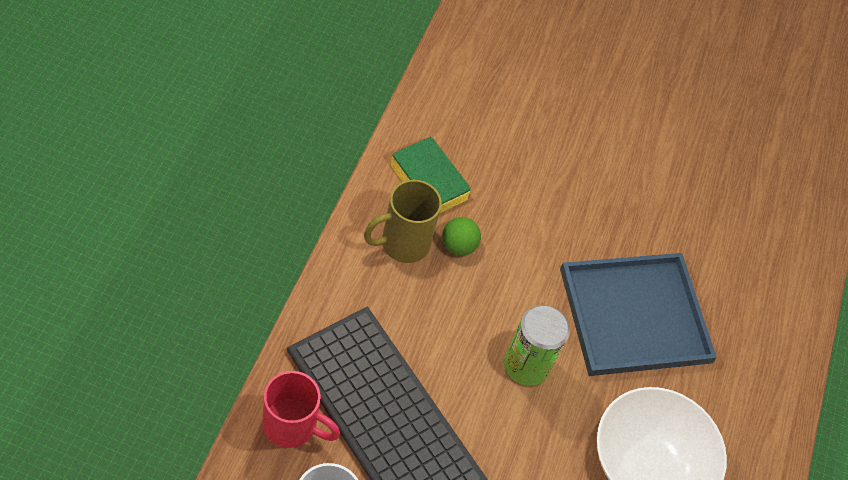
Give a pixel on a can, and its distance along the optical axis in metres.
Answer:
[536,345], 1.507 metres

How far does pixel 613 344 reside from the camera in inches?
65.28

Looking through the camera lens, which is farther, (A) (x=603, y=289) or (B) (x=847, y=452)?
(B) (x=847, y=452)

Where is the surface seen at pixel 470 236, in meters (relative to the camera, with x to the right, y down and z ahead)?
(0.067, -0.005, 1.664)

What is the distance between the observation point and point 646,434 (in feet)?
5.21

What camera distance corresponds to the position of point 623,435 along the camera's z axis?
1579 millimetres

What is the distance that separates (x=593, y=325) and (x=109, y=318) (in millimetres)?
1307

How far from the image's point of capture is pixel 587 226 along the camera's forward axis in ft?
5.79

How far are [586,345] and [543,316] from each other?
0.14m

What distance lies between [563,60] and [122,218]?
4.081ft

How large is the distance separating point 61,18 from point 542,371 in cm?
195.9

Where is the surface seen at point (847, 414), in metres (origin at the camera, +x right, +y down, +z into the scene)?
(0.990, 0.408, 2.706)

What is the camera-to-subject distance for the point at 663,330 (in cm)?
168.2

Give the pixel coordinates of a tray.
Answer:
[636, 314]

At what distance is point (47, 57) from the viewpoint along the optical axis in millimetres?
2930

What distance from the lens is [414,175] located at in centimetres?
173.1

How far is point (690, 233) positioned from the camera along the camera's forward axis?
1785mm

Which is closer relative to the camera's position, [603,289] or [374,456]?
[374,456]

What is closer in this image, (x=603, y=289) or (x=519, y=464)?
(x=519, y=464)
